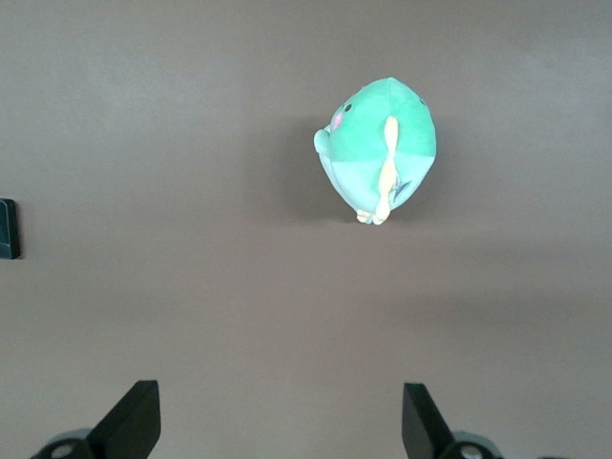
**Let me check the distance from the spot at pixel (181,82) to the spot at pixel (520,162). [cm]**
45.2 centimetres

**farther from camera: the spot at pixel (181,82) than the spot at pixel (495,457)? (yes/no)**
yes

**More than 100 centimetres between the camera and the spot at pixel (546,24)? (yes/no)**
no

**Estimate depth: the spot at pixel (347,264). [cm]**
57.5 centimetres

**Which is more close to camera, the spot at pixel (520,162) or the spot at pixel (40,403)?**
the spot at pixel (520,162)

**From the viewpoint of this shot, is the spot at pixel (581,291) under 100 centimetres away? (yes/no)**
yes

